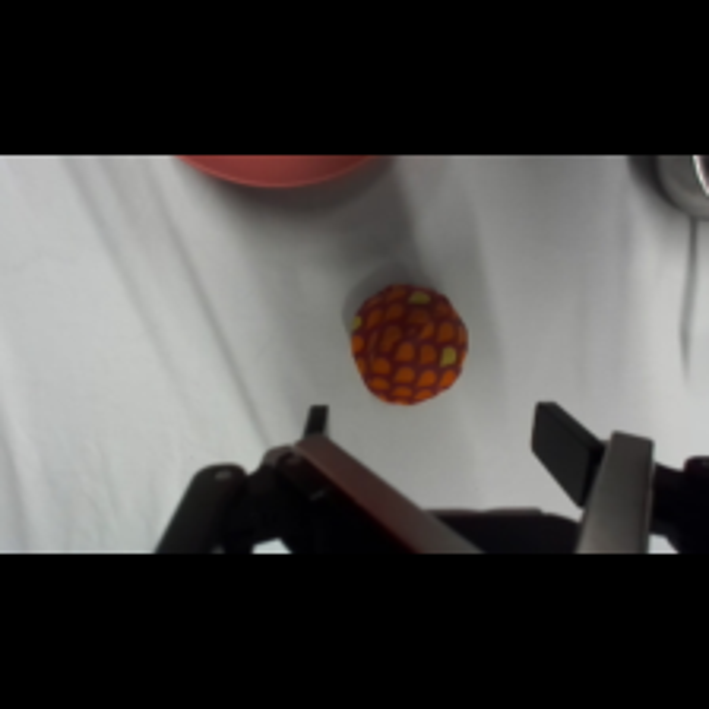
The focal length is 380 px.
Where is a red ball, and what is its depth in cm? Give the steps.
Location: (409, 343)
Opposite edges: (409, 286), (409, 403)
Span in pixels = 403 − 286 = 117 px
Real span ≈ 7.0 cm
Depth = focal length × real span ÷ span in pixels = 380 × 7.0 ÷ 117 = 22.7 cm
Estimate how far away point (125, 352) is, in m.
0.273
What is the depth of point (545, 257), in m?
0.251
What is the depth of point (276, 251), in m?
0.252
